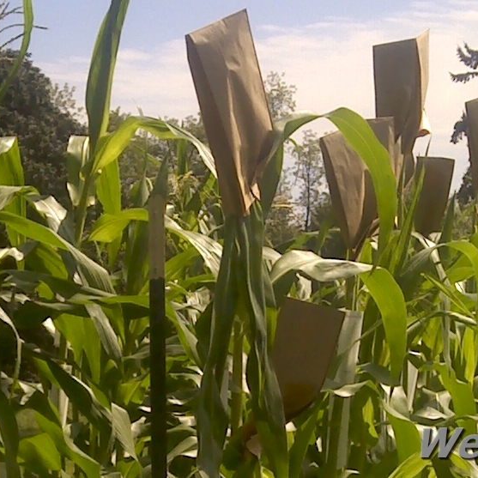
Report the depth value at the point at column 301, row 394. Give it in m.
2.27 m

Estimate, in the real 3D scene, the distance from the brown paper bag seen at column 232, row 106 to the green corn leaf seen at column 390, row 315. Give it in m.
0.58 m

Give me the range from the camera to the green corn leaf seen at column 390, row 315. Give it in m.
2.40 m

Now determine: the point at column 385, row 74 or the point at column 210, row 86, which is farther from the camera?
the point at column 385, row 74

